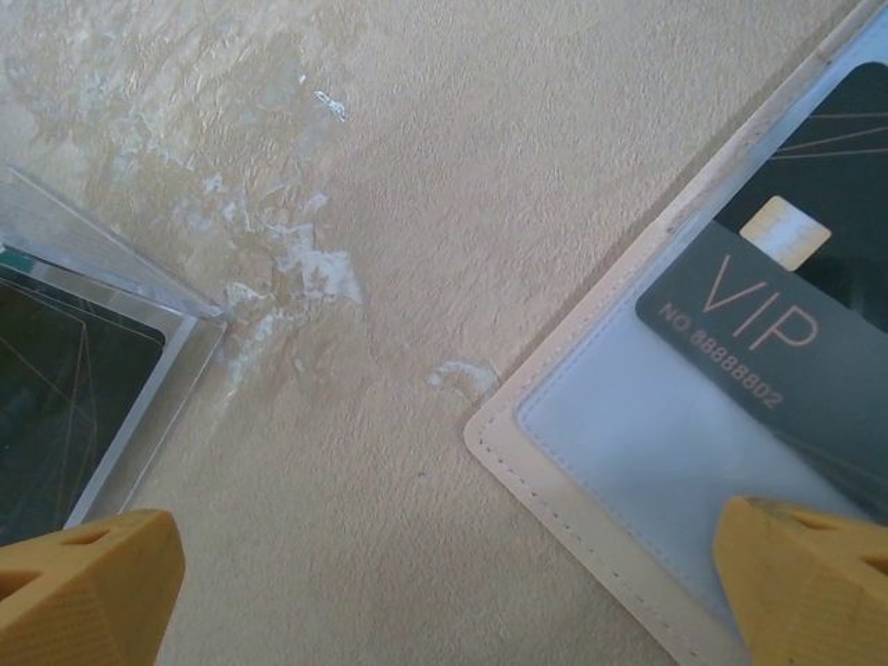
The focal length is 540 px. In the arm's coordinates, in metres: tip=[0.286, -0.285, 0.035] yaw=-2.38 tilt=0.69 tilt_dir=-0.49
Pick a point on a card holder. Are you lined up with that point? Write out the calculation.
Card holder: at (611, 444)
Where the gripper would land if it went straight down: (466, 512)
Offset right in the picture ≈ 0.029 m
Offset up in the picture ≈ 0.013 m
Picture right, in the arm's axes = (cos(yaw), sin(yaw)) = (cos(-2.38), sin(-2.38)) = (-0.724, -0.690)
Picture up, in the arm's axes = (-sin(yaw), cos(yaw)) = (0.690, -0.724)
Move = offset right × picture right + offset up × picture up = 0.029 × (-0.724, -0.690) + 0.013 × (0.690, -0.724) = (-0.012, -0.029) m
New position = tip + move = (0.286, -0.285) + (-0.012, -0.029) = (0.274, -0.314) m
Distance to move = √((-0.012)² + (-0.029)²) = 0.031 m
Lined up (within 0.02 m)? 0.031 ≥ 0.02, so no
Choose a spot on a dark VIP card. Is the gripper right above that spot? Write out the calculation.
Dark VIP card: at (777, 335)
Where the gripper would land if it went straight down: (466, 512)
Offset right in the picture ≈ 0.059 m
Offset up in the picture ≈ 0.033 m
Picture right, in the arm's axes = (cos(yaw), sin(yaw)) = (cos(-2.38), sin(-2.38)) = (-0.724, -0.690)
Picture up, in the arm's axes = (-sin(yaw), cos(yaw)) = (0.690, -0.724)
Move = offset right × picture right + offset up × picture up = 0.059 × (-0.724, -0.690) + 0.033 × (0.690, -0.724) = (-0.020, -0.065) m
New position = tip + move = (0.286, -0.285) + (-0.020, -0.065) = (0.266, -0.350) m
Distance to move = √((-0.020)² + (-0.065)²) = 0.068 m
Lined up (within 0.02 m)? 0.068 ≥ 0.02, so no
